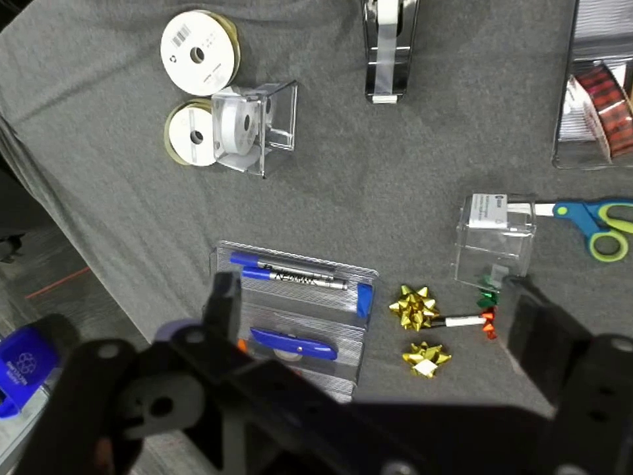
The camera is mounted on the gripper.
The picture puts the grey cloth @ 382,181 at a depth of 657 millimetres.
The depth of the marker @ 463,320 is 714 millimetres.
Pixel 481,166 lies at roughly 619 millimetres from the camera.
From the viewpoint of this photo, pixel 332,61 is 597 millimetres away.
